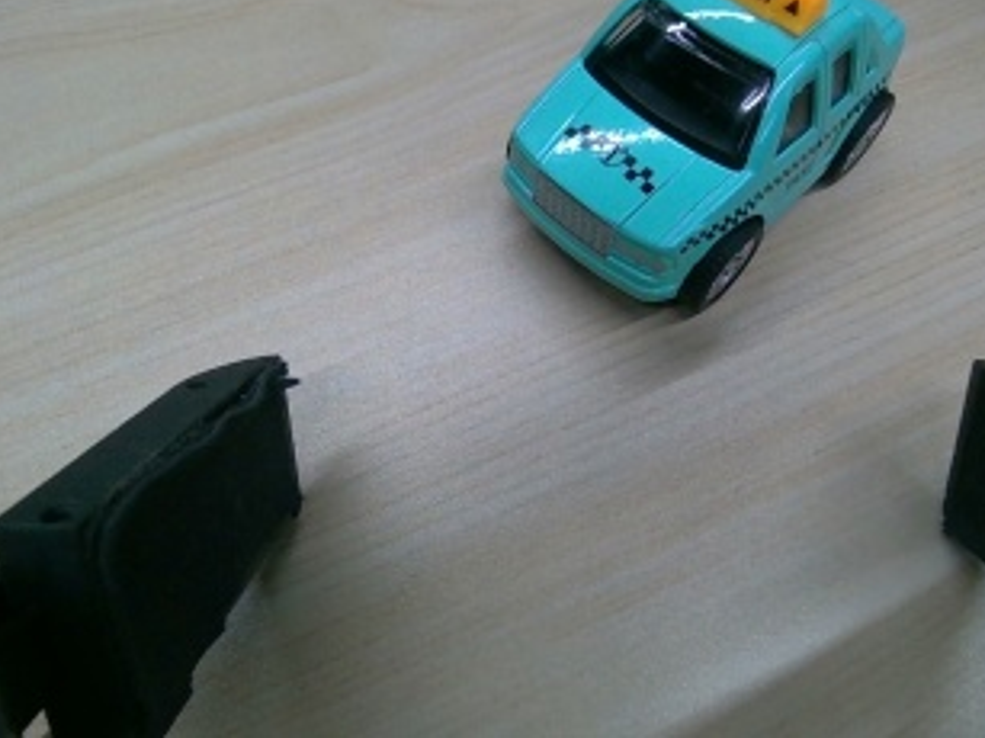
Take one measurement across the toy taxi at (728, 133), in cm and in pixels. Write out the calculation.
True size: about 3.7 cm
Edges: (610, 15), (794, 199)
Apparent size = sqrt((794 - 610)^2 + (199 - 15)^2) = 260 px
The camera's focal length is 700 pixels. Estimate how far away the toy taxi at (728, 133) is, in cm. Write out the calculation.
Depth = focal length * true size / apparent size = 700 * 3.7 / 260 = 10.0 cm
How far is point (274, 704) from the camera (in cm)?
9.2
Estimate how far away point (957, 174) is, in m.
0.130
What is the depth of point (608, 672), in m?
0.094
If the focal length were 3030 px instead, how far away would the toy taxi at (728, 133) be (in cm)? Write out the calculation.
Depth = focal length * true size / apparent size = 3030 * 3.7 / 260 = 43.1 cm
